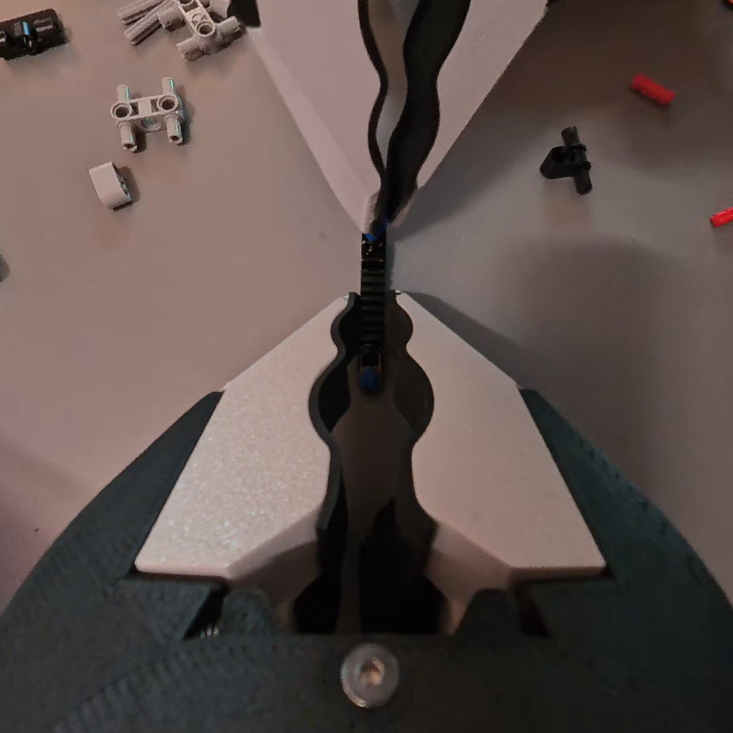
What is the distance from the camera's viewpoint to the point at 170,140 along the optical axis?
16.3 cm

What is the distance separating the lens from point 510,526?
0.069m

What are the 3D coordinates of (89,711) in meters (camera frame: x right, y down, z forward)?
(-0.028, 0.034, 0.048)

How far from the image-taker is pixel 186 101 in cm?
16.9

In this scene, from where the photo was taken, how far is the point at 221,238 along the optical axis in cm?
15.9

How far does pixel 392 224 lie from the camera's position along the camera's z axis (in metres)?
0.159

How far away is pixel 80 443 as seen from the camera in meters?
0.148

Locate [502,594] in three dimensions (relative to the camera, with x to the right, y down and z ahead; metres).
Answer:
(0.017, 0.029, 0.060)

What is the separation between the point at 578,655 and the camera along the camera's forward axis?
52 mm

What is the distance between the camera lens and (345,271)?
0.513ft

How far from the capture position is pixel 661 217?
0.517 ft
